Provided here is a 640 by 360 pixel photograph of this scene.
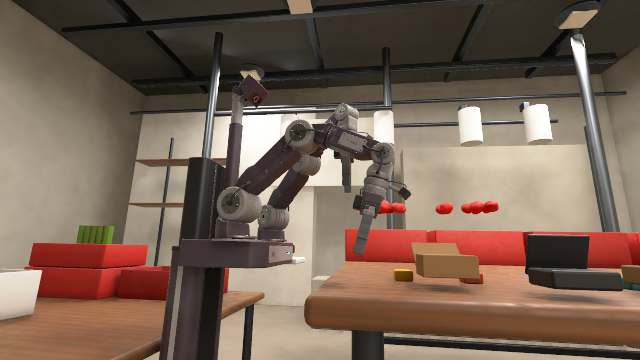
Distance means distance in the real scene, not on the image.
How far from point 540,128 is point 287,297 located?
4.199 m

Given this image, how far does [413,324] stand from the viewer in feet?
1.735

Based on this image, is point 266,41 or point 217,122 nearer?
point 266,41

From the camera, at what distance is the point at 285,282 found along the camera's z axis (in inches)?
191.37

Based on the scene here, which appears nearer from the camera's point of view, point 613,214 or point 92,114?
point 613,214

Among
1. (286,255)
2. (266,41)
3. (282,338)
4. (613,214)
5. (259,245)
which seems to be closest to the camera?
(259,245)

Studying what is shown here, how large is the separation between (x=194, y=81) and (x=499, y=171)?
216.45 inches

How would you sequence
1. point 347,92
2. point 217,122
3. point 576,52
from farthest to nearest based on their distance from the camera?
point 347,92, point 217,122, point 576,52

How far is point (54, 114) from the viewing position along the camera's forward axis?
5003 mm

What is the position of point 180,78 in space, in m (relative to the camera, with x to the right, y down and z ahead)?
(-2.579, -1.876, 5.620)

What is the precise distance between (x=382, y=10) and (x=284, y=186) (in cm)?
351.6

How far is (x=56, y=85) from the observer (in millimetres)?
5040

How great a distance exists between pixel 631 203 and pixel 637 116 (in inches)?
58.09

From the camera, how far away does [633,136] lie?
5180 millimetres

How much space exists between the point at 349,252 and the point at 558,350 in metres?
1.714

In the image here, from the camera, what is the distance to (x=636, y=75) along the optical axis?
16.780 feet

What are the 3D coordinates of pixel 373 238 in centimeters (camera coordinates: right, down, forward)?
(36.6, 40.0, 208.1)

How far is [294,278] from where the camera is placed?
191.19 inches

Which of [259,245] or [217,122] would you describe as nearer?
[259,245]

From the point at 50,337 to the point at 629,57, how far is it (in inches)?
314.17

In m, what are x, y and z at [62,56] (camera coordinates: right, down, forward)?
(-4.359, -2.091, 5.146)

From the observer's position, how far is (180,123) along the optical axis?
18.885ft

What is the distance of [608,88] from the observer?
5692 mm
